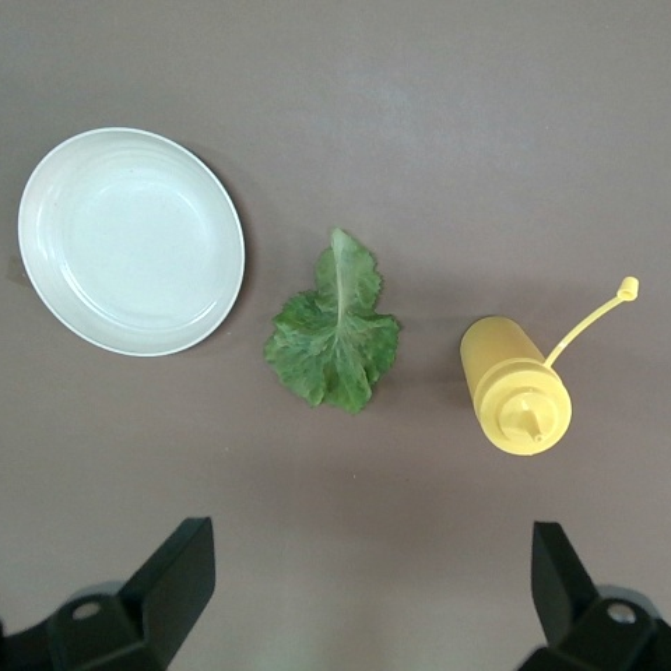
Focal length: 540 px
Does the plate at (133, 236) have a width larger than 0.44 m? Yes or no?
no
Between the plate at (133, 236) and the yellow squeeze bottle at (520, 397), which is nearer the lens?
yellow squeeze bottle
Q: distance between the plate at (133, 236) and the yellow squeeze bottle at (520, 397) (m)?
0.376
